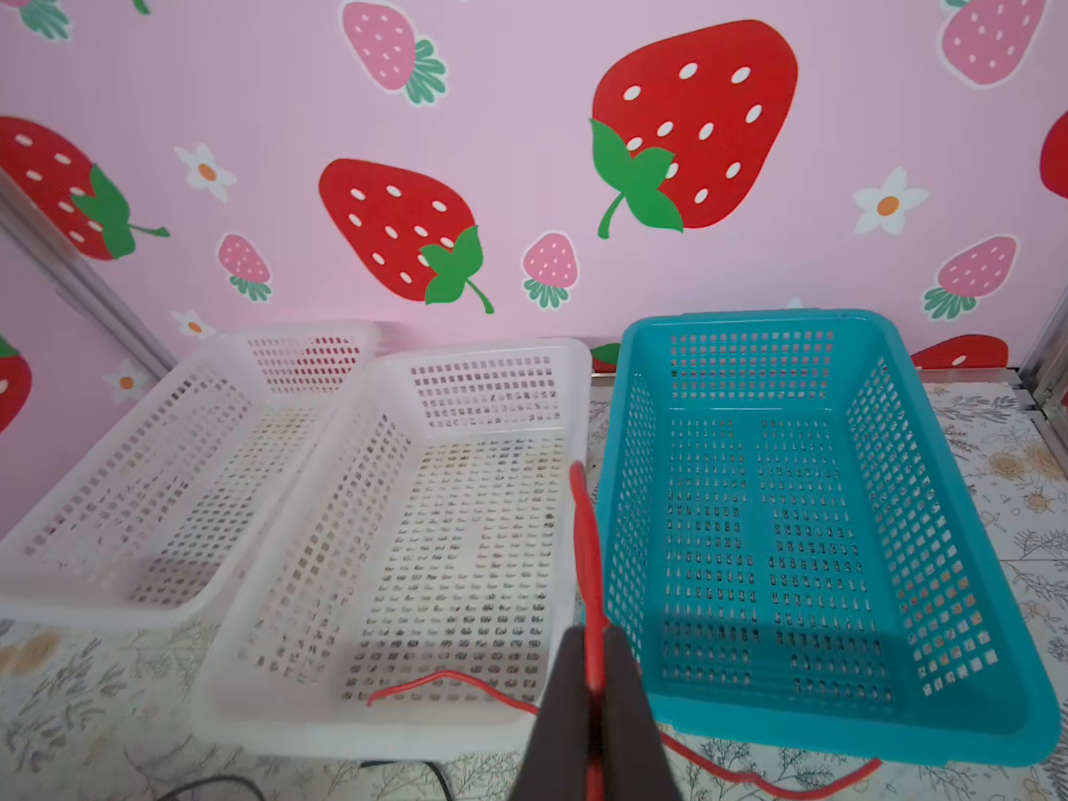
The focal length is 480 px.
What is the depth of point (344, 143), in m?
0.50
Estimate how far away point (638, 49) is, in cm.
40.7
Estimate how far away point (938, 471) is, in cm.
35.1
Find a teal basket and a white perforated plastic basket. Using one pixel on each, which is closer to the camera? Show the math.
Teal basket: at (812, 603), depth ≈ 39.8 cm
White perforated plastic basket: at (128, 546), depth ≈ 52.1 cm
Comparison: 39.8 < 52.1
Closer: teal basket
